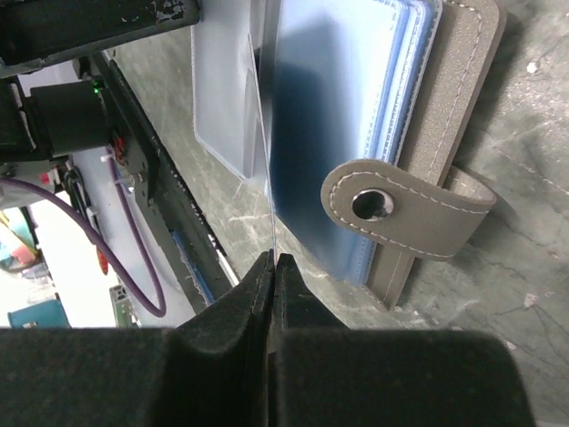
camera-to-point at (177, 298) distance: 42.5 cm.
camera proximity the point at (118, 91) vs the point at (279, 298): The point at (279, 298).
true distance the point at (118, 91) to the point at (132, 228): 17.2 cm.
